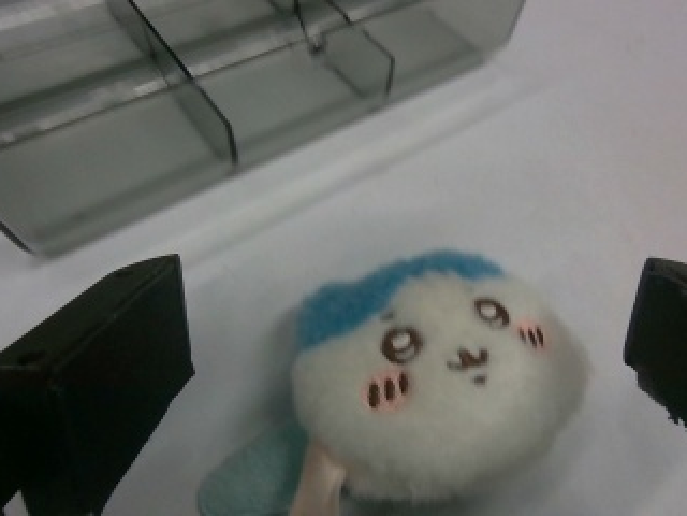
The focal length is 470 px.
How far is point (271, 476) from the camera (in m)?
0.11
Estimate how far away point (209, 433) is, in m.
0.11
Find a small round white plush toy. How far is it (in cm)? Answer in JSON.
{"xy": [441, 375], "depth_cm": 9.0}
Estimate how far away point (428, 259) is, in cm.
11.1
